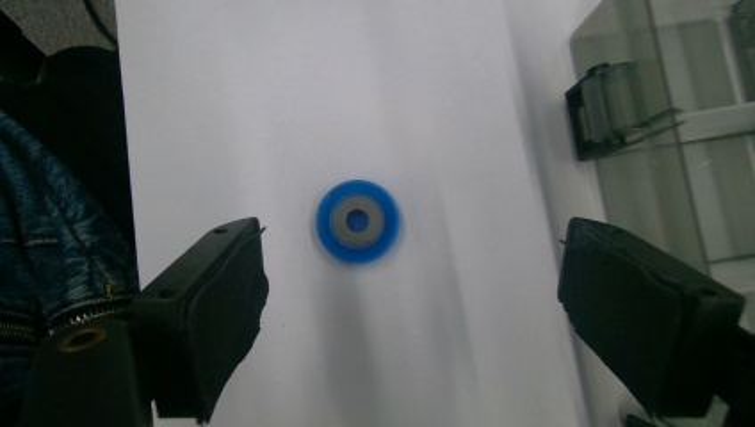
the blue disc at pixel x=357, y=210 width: 1.1 inches
